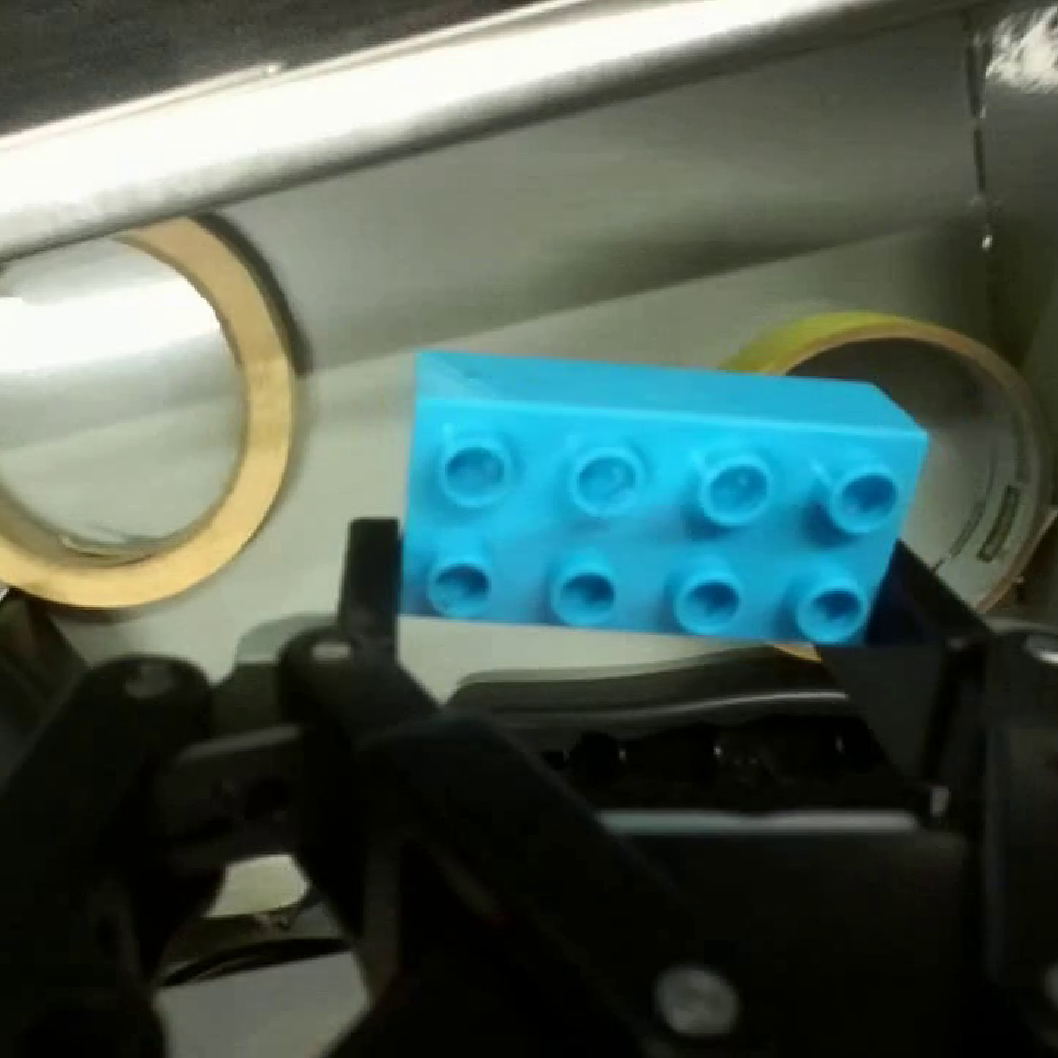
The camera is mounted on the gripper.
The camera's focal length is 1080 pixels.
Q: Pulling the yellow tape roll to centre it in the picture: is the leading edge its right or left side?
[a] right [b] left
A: b
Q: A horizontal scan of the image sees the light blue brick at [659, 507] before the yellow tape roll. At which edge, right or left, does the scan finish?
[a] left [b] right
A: b
